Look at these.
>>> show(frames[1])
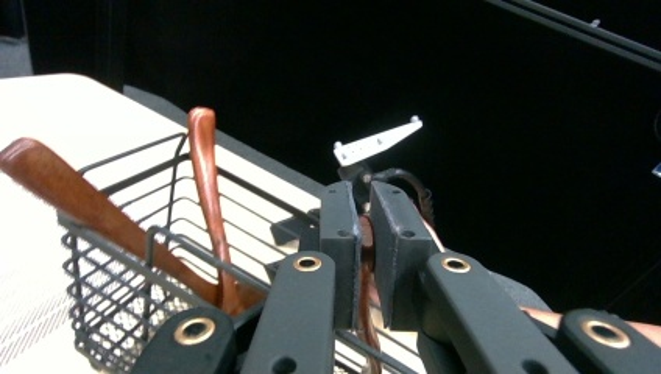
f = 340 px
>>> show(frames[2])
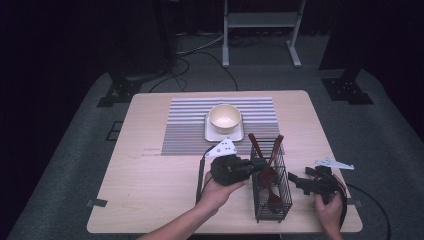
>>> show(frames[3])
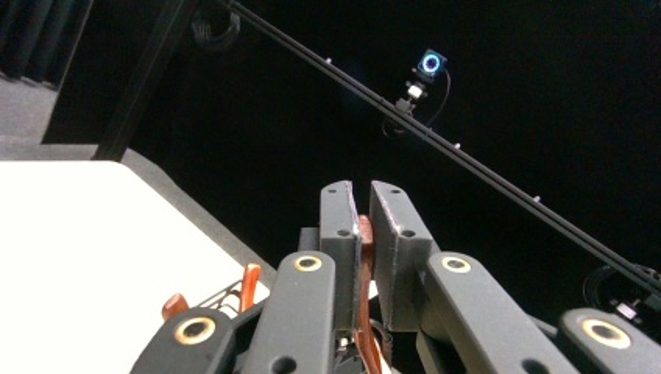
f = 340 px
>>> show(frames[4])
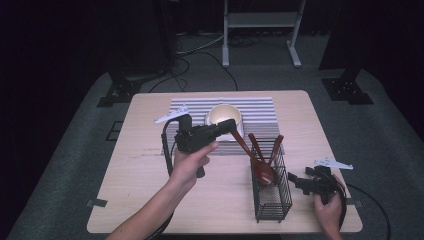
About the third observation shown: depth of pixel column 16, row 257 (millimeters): 343
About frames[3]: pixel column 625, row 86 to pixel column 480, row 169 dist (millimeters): 474
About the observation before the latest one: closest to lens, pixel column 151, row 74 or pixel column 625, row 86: pixel column 625, row 86
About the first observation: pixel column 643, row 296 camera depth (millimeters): 1158
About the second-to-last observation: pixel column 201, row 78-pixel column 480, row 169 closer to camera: pixel column 480, row 169
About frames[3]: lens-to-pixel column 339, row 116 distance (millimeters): 1321
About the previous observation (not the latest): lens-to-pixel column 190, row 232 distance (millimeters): 551
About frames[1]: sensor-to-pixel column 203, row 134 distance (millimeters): 189
